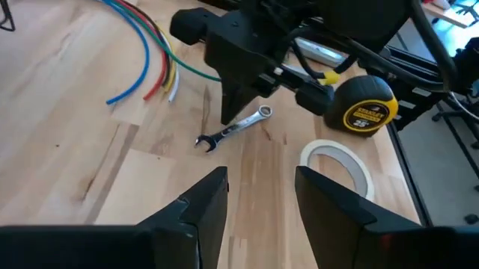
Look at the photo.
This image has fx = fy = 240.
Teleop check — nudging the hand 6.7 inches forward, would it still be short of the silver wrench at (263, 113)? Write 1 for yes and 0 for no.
1
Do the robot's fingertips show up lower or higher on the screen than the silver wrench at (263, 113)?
lower
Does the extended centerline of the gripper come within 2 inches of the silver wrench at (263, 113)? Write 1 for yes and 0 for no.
1
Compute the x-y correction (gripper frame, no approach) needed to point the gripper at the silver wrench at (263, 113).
right 0.8 inches, then down 1.1 inches
